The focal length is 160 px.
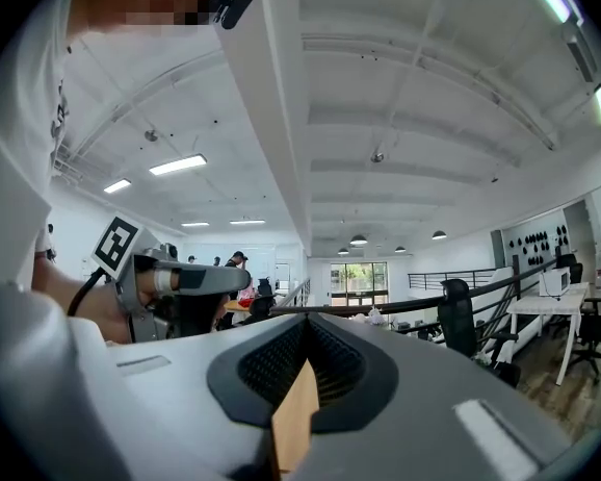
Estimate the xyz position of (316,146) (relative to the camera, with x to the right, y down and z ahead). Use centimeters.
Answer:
(30.6, -190.5, 288.0)

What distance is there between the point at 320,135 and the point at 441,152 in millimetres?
2739

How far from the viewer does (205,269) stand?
14.4 cm

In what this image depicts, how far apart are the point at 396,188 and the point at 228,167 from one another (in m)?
4.66

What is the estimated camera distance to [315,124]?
228.1cm

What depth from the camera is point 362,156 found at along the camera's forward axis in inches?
120.32

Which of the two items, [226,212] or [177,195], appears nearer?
[177,195]

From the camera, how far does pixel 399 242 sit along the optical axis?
681.6 centimetres

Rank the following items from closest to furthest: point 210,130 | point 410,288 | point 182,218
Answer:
point 210,130 → point 182,218 → point 410,288

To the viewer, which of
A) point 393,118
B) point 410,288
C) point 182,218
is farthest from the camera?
point 410,288

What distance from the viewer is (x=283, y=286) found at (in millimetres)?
5929

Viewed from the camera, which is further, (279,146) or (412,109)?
(412,109)

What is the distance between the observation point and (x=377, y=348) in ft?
0.20

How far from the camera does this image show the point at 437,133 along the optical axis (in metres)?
1.97

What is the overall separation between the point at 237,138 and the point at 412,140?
3.44m

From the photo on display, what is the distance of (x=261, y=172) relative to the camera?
3.75 m

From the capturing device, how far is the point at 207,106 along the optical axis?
188.4 cm

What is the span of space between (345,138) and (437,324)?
3.17m

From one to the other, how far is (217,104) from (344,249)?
643.4 centimetres

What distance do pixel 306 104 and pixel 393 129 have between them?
1.55m

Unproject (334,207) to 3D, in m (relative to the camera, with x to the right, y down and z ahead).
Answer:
(1.127, -1.102, 5.118)

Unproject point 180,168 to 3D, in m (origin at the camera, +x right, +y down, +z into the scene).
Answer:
(-2.031, -1.197, 2.167)
